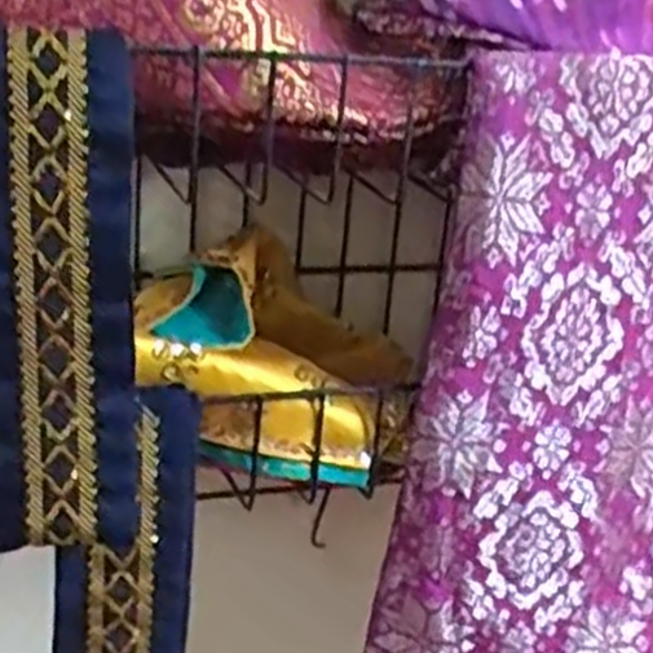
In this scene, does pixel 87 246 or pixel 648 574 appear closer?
pixel 87 246

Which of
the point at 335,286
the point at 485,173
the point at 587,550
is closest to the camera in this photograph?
the point at 485,173

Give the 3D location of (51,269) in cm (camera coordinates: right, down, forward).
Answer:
(-8.7, -1.8, 31.0)

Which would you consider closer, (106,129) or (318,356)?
(106,129)

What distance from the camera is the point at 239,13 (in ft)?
1.126

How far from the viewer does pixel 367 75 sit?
38.2 cm

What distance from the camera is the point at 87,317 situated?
1.049ft

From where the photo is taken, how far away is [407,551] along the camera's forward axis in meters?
0.420

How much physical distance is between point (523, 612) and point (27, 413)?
0.238 m

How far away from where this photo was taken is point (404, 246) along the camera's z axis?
0.512 m

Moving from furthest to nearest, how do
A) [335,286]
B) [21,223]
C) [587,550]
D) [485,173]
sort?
[335,286]
[587,550]
[485,173]
[21,223]

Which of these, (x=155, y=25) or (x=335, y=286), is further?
(x=335, y=286)

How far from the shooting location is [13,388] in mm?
320

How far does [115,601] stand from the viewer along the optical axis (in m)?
0.363

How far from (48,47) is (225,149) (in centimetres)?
11.7

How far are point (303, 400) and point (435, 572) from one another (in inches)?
3.80

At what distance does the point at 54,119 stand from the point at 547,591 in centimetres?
28.8

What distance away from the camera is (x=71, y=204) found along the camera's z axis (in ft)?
1.013

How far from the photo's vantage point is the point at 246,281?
41.4cm

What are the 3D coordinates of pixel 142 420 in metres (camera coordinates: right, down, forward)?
(-0.066, 0.034, 0.356)

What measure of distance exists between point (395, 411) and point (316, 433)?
4.2cm

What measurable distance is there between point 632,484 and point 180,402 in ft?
0.671

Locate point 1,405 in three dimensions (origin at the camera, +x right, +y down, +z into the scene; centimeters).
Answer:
(-10.7, 2.6, 32.0)
